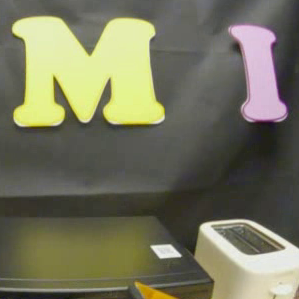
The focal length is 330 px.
Q: Between pixel 216,211 and the black toaster oven near 57,271, what's closest to the camera?
A: black toaster oven near 57,271
Q: What's the depth to pixel 226,293 (cm)? Leave out the unit.
A: 43.7
Q: How far off is pixel 138,180 from the black toaster oven near 57,271 (cm)? Leave out the unit.
A: 42.6
